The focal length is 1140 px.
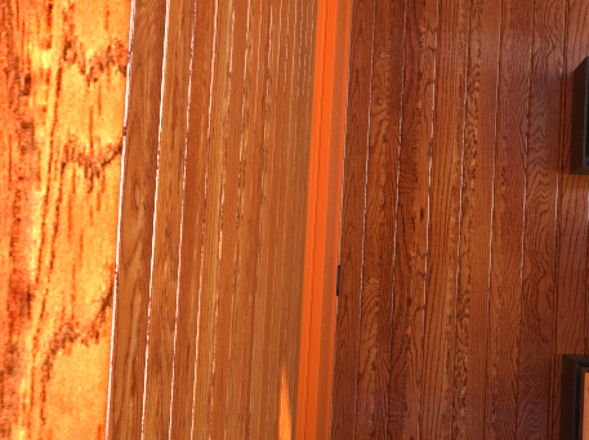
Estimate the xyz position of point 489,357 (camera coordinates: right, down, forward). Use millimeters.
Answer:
(721, 508, 4201)

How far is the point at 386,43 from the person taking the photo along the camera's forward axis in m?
4.29

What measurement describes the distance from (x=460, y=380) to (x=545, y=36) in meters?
1.32

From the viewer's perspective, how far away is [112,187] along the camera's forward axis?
2.75ft

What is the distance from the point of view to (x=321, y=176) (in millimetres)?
3362

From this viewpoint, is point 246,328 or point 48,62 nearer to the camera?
point 48,62

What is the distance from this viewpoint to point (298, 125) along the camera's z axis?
2.19 meters

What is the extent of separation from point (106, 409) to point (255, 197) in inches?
31.2

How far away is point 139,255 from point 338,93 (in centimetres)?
301

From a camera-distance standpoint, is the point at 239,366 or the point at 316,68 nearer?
the point at 239,366

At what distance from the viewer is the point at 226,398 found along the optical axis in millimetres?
1412

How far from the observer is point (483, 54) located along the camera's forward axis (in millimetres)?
4251

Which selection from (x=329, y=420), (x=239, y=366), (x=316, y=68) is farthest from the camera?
(x=329, y=420)

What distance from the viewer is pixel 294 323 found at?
2313mm

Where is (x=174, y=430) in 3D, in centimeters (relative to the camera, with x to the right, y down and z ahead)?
(-11, 20, 109)

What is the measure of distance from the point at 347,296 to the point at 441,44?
101 centimetres

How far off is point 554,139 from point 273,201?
8.53ft

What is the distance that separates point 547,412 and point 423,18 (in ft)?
5.05

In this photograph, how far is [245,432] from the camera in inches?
63.6

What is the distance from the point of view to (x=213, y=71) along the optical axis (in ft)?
3.95

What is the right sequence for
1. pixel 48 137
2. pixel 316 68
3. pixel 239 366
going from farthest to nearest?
1. pixel 316 68
2. pixel 239 366
3. pixel 48 137

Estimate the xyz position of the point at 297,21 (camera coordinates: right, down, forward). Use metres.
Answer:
(0.01, -0.36, 2.07)

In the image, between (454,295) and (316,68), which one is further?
(454,295)
